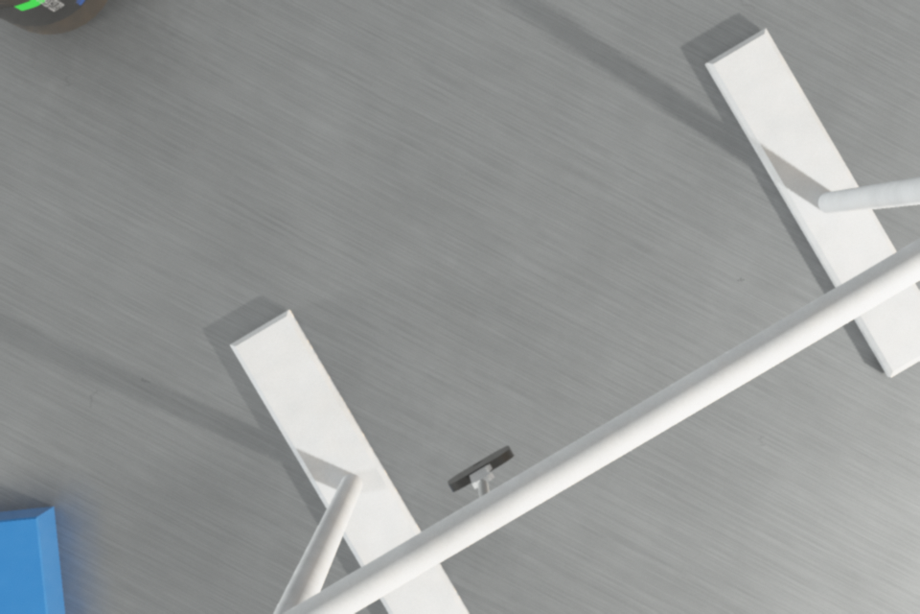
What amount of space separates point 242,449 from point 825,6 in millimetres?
324

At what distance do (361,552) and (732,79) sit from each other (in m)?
0.263

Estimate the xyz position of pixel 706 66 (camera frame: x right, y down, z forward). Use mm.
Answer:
(109, -106, 1044)

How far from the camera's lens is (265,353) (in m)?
1.039

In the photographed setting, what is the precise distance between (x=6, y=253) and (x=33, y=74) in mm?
80

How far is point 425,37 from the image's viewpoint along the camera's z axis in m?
1.048

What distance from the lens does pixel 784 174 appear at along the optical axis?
40.84 inches

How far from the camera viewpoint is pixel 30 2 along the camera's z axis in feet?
3.068

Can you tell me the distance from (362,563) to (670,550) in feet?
0.449

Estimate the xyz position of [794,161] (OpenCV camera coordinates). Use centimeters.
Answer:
(14.7, -6.4, 103.7)

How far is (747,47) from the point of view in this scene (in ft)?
3.399

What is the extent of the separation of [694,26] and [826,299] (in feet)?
1.440

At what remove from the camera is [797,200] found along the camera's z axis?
1038 mm

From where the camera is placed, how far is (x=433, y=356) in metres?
1.051

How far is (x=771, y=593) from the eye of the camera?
1.054m

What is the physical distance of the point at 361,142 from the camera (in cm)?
104.9

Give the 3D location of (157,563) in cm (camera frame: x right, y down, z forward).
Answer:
(-13.4, 11.4, 105.3)

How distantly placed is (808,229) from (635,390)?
0.341 feet

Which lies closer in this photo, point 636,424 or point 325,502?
point 636,424

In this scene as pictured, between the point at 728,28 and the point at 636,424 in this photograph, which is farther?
the point at 728,28
